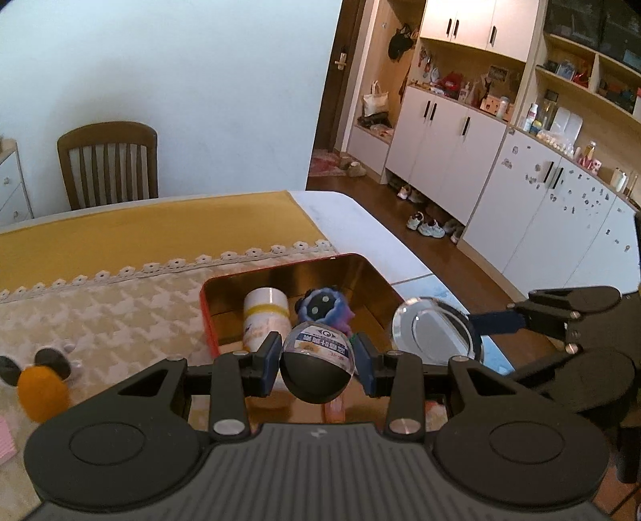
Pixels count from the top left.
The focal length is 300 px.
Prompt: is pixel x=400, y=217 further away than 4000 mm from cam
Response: no

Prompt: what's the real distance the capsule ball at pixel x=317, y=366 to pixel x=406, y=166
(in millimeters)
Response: 2457 mm

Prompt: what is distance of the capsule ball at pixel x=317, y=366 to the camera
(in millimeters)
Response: 136 mm

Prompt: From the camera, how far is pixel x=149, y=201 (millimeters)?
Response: 450 mm

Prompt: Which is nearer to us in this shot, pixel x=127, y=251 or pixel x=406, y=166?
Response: pixel x=127, y=251

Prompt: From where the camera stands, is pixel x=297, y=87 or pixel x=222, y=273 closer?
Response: pixel x=222, y=273

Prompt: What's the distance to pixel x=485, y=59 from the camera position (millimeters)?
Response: 1556 mm

